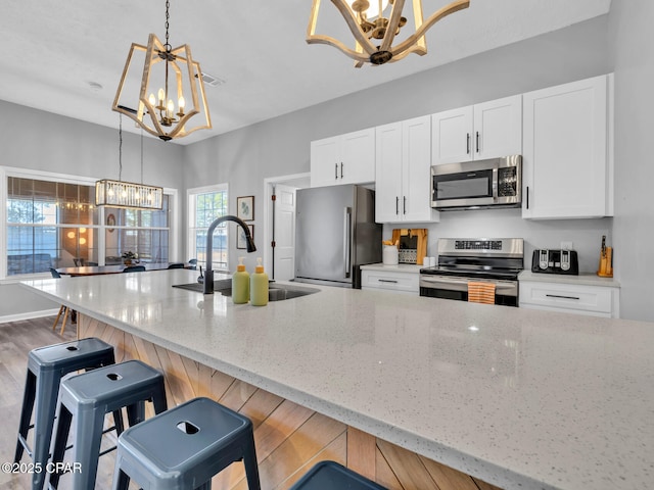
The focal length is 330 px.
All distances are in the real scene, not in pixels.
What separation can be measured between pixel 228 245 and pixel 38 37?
3.48m

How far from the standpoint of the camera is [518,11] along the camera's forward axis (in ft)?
8.96

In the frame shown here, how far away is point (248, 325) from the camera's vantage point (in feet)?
3.84

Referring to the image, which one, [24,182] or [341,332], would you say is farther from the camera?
[24,182]

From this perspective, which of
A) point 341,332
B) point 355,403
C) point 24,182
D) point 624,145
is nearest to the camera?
point 355,403

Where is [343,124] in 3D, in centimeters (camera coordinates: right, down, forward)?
(22, -157, 430)

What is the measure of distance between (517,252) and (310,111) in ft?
10.5

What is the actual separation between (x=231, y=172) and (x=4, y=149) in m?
2.99

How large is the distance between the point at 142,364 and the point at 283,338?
0.82 m

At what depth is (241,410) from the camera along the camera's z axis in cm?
115

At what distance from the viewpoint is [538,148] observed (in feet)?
8.84

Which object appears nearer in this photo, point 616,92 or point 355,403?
point 355,403

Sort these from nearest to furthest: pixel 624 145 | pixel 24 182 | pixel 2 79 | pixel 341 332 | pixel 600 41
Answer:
pixel 341 332 < pixel 624 145 < pixel 600 41 < pixel 2 79 < pixel 24 182

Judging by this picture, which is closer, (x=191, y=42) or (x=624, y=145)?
(x=624, y=145)

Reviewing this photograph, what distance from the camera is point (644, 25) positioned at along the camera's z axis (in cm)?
165

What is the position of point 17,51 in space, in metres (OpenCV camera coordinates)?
(-3.11, -1.95, 3.33)

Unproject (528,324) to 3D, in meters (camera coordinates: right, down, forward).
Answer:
(0.73, 0.29, 1.20)

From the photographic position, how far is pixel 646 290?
164 centimetres

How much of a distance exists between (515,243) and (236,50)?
10.8 ft

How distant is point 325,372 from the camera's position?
0.77 m

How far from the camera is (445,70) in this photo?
3.51 m

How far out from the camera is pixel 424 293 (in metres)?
2.97

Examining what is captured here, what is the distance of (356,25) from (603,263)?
2639mm
